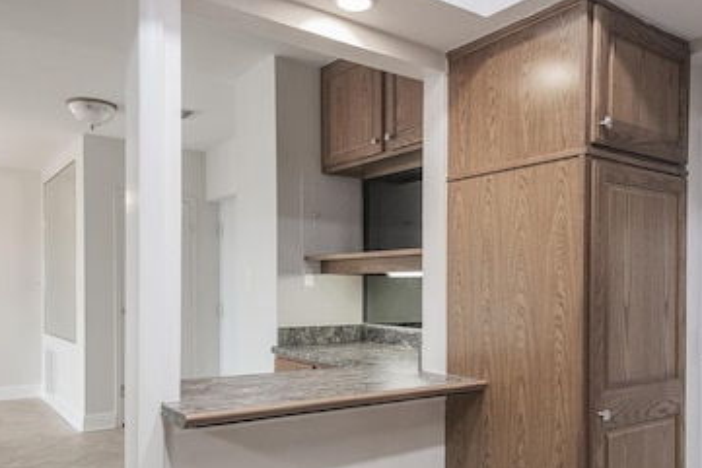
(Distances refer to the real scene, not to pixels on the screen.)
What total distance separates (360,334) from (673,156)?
6.90 feet

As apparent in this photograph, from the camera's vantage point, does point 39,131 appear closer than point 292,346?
No

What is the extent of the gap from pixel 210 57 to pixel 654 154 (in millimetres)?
2347

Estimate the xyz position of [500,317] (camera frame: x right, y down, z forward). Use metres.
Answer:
(0.53, 0.30, 2.14)

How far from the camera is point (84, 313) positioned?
527cm

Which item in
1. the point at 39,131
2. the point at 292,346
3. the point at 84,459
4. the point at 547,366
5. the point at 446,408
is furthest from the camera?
the point at 39,131

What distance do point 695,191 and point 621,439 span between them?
38.5 inches

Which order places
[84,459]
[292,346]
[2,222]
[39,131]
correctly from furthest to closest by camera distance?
[2,222]
[39,131]
[84,459]
[292,346]

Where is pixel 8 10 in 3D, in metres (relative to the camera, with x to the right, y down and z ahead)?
(-1.46, -0.95, 2.98)

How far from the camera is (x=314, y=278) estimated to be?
3540 mm

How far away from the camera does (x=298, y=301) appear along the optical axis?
11.4 feet

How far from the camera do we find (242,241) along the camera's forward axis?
3.80 meters

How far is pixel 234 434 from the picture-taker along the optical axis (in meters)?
1.87

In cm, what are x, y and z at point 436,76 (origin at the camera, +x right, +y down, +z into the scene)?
(34, -60, 248)

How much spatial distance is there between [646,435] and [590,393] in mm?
372

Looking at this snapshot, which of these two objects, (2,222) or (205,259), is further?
(2,222)

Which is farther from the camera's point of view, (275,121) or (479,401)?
(275,121)

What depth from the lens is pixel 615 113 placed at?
1.95 m

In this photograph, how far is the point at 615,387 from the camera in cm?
191

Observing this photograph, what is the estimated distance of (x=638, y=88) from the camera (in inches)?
80.4

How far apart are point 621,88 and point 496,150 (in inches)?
17.7

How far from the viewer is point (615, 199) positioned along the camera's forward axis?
195cm

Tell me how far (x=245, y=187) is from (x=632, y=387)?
2532mm
